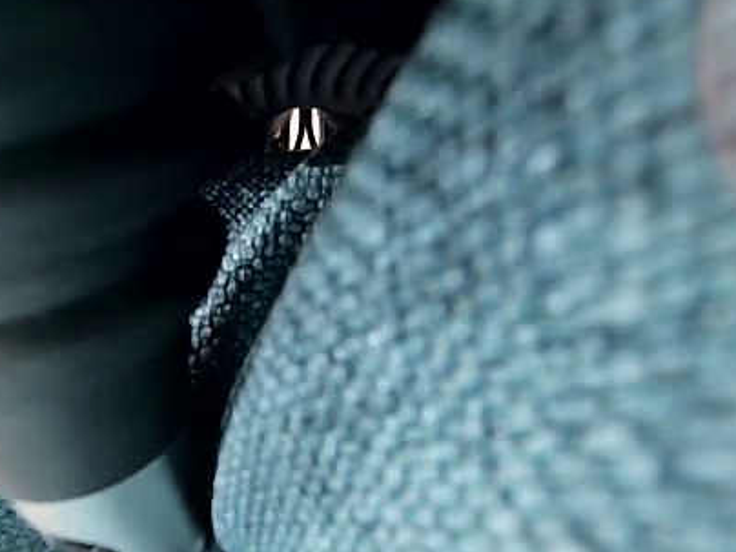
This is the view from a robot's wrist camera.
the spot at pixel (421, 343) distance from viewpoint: 5 centimeters
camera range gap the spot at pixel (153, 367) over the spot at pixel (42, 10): 2 centimeters
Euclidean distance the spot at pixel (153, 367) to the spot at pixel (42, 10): 4 centimeters
